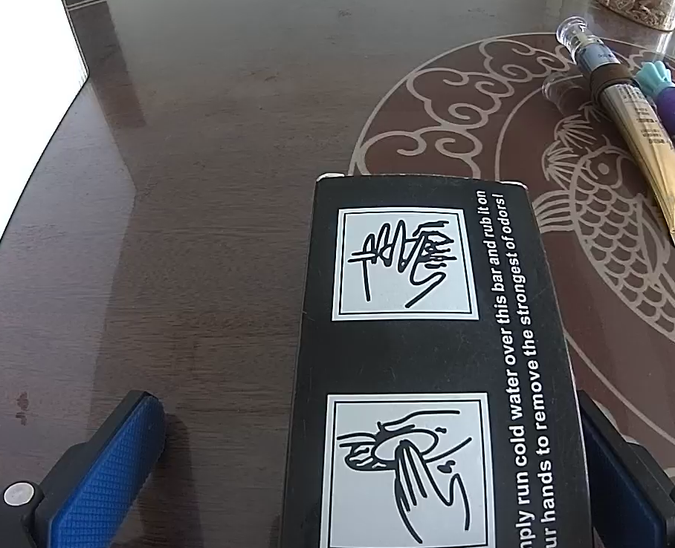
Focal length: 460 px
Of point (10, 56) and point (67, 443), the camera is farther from point (10, 56).
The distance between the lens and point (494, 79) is 210 millimeters.
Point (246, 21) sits 258 millimeters from the camera.
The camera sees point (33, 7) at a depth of 161 millimeters.
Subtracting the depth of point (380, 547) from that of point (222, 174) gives 106 millimeters.
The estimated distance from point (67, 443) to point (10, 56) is 170 millimeters.
